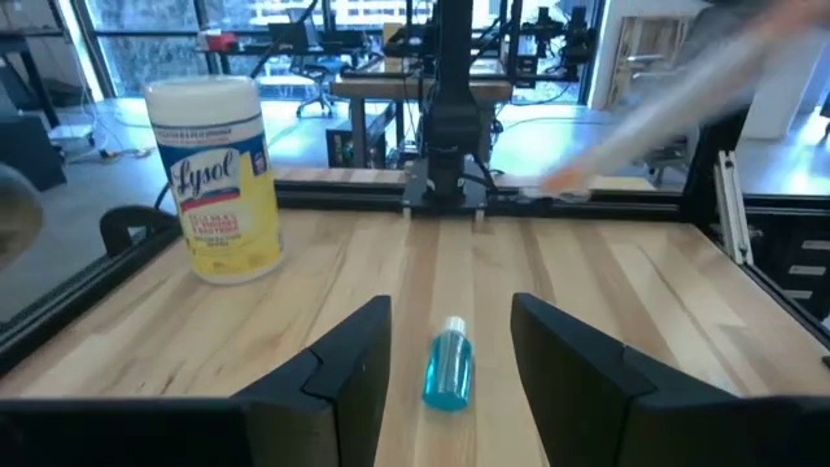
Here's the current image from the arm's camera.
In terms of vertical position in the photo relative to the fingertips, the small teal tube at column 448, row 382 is further down.
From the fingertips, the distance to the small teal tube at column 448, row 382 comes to 23.4 cm.
